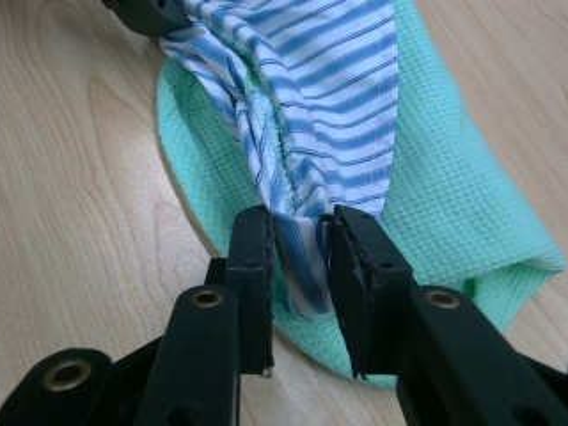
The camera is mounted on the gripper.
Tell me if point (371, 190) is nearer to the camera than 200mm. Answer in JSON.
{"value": true}
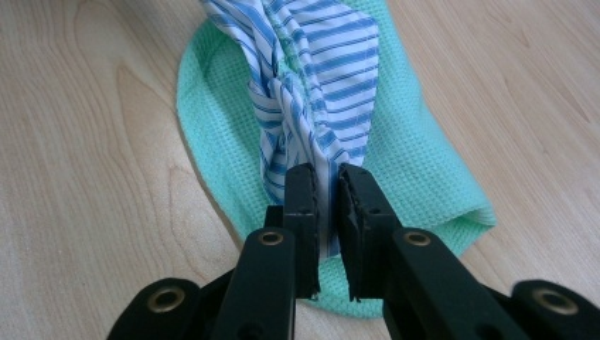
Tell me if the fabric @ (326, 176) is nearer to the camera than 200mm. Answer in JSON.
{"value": true}
